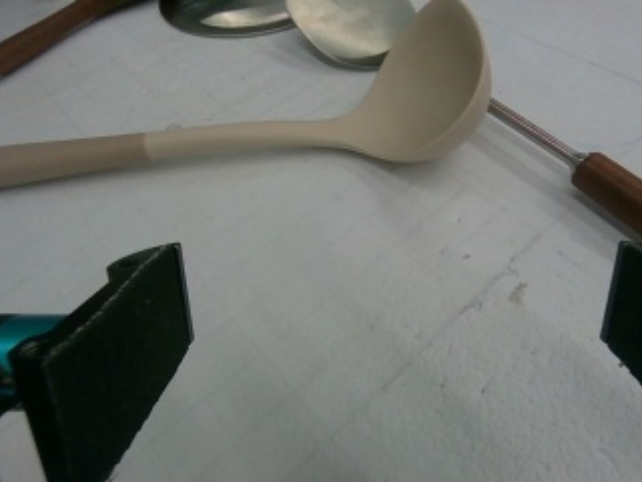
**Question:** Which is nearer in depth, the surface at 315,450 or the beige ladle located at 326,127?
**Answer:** surface at 315,450

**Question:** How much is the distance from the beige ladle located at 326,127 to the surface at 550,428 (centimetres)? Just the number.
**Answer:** 16.0

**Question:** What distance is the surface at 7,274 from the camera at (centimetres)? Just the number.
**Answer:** 19.9

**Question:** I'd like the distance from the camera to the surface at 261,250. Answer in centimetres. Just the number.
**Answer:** 19.1

